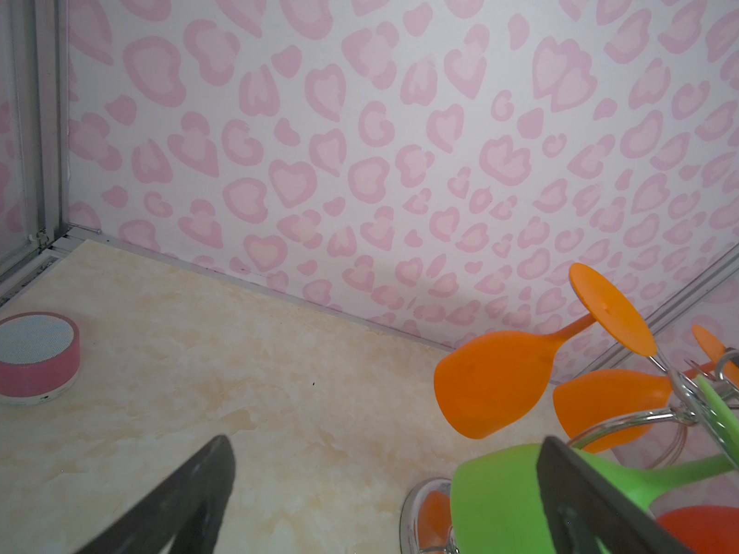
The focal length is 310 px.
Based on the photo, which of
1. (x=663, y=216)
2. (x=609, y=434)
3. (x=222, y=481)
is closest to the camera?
(x=222, y=481)

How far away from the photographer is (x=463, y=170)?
0.510m

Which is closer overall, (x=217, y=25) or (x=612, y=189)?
(x=217, y=25)

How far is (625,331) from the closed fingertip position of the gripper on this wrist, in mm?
198

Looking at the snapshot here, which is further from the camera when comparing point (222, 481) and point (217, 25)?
point (217, 25)

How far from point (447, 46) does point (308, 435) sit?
519 mm

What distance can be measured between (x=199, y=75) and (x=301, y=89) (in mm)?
126

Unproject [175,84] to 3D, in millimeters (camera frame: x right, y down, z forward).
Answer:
(-249, -231, 409)

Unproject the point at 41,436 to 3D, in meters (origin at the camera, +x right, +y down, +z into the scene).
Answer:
(-0.298, 0.136, 0.293)

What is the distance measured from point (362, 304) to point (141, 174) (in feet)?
1.347

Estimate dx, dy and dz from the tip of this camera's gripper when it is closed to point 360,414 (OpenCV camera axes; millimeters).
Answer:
(-16, 143, 372)

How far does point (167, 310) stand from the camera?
0.445 m

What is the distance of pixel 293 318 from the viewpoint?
0.543 meters

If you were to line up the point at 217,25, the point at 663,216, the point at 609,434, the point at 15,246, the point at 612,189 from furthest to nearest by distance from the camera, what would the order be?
1. the point at 663,216
2. the point at 612,189
3. the point at 15,246
4. the point at 217,25
5. the point at 609,434

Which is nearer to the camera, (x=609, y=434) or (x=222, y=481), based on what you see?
(x=222, y=481)

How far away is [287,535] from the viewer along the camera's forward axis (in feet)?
1.053

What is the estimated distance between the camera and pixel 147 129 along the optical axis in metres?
0.433

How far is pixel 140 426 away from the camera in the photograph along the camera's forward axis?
1.089 ft

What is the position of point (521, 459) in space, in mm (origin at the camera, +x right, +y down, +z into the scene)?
(110, 124, 220)

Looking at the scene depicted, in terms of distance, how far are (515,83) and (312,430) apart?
1.781 ft

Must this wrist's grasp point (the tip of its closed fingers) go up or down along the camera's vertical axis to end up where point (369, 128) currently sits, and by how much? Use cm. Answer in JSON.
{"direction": "up", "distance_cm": 25.7}

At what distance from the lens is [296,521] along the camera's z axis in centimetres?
33.3

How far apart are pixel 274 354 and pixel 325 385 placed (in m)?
0.089

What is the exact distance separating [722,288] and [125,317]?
1137 mm

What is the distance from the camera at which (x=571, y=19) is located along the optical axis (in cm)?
41.2

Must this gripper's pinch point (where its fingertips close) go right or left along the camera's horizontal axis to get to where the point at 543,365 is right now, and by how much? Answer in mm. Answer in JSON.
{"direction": "right", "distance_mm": 139}

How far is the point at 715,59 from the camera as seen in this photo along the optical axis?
0.453m
